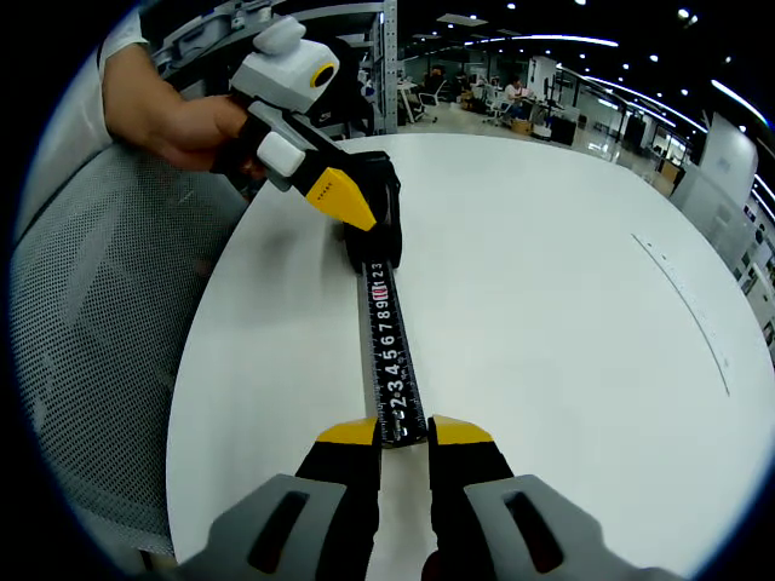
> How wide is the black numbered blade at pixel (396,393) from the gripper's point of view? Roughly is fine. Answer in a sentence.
Measured across, the black numbered blade at pixel (396,393) comes to 0.02 m.
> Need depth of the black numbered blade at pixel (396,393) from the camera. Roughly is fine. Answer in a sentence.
The range from the camera to the black numbered blade at pixel (396,393) is 0.13 m.
